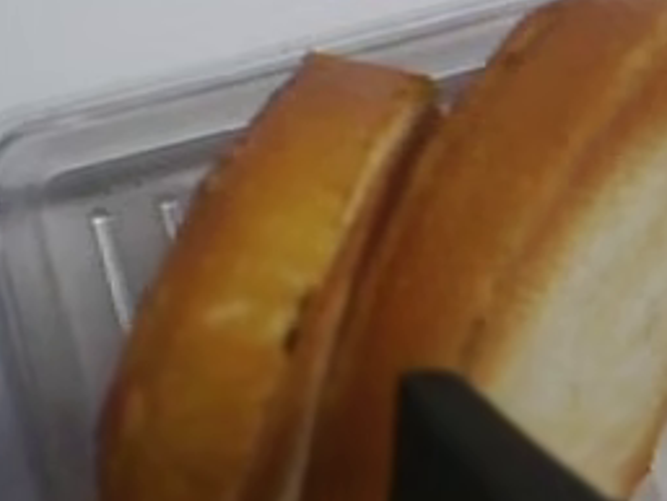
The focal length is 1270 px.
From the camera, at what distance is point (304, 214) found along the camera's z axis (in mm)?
129

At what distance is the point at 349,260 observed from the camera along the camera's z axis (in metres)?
0.131

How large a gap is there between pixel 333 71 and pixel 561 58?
25 mm

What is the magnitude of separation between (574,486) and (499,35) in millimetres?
133

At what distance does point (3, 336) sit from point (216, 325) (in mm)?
96

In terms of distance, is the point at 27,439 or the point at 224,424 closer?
the point at 224,424

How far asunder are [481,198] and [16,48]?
10.0 centimetres

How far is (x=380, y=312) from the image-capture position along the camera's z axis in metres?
0.136

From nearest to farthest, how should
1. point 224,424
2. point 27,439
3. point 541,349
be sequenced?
point 224,424 → point 541,349 → point 27,439

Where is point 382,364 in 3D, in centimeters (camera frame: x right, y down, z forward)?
(0.5, 1.2, 13.5)

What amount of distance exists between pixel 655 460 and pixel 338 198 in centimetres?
11.7

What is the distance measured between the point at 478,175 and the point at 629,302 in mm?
44

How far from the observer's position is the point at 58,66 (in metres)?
0.206

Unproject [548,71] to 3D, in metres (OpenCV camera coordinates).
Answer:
(0.023, -0.020, 0.145)

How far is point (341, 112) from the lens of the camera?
0.141 meters

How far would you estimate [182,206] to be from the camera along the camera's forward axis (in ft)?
0.692

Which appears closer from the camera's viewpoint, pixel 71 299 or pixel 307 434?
pixel 307 434

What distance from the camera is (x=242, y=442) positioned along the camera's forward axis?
0.118m

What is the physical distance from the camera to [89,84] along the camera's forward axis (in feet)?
0.680

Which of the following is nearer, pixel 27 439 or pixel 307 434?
pixel 307 434

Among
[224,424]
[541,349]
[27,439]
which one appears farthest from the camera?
[27,439]

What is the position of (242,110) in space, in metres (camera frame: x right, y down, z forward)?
(-0.015, -0.023, 0.212)

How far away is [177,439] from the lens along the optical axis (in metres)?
0.118
